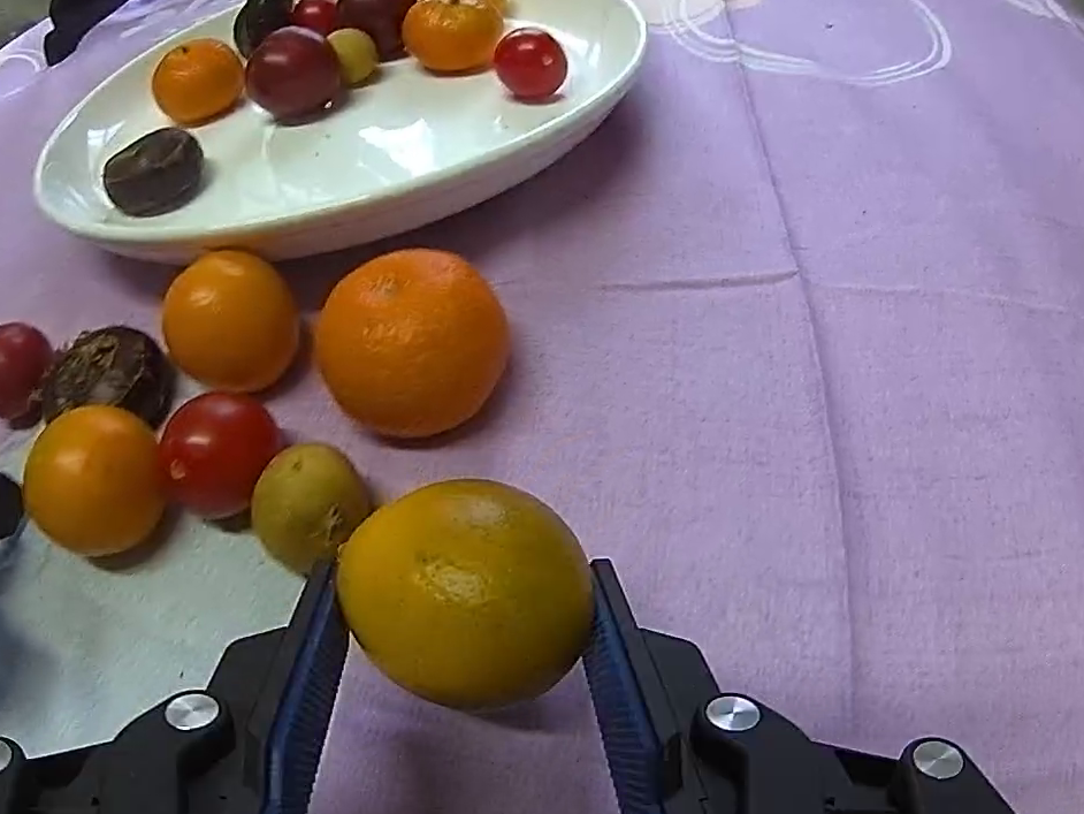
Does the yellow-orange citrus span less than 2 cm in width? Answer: Nope.
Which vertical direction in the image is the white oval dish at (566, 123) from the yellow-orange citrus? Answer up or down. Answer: Up.
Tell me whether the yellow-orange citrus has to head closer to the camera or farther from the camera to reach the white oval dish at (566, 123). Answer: Farther.
